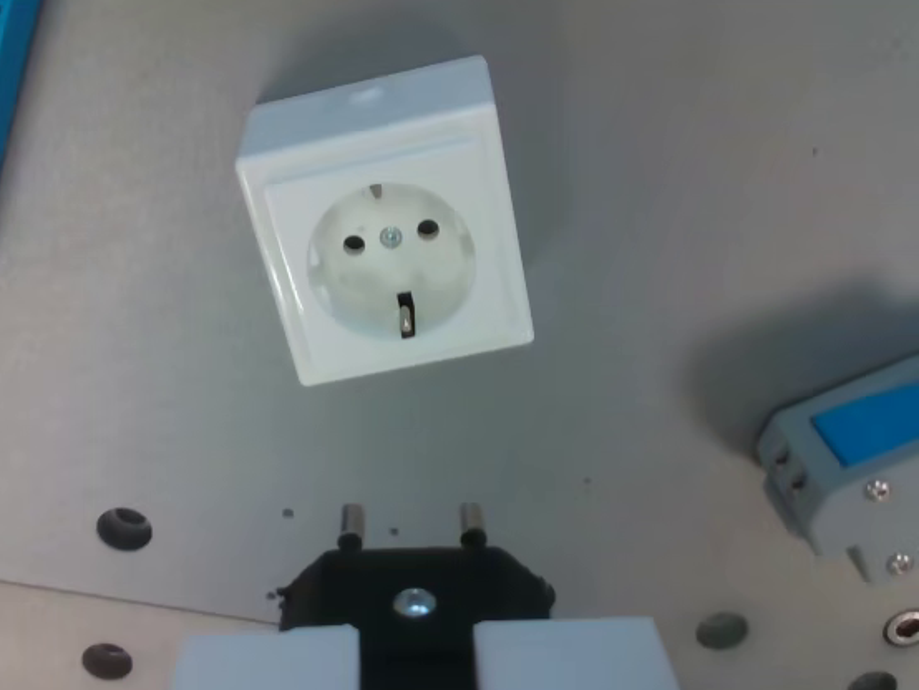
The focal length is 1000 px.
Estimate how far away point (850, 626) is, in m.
0.36
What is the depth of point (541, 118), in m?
0.27
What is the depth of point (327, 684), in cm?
10.5
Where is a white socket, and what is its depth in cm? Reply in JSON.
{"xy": [375, 183], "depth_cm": 22.8}
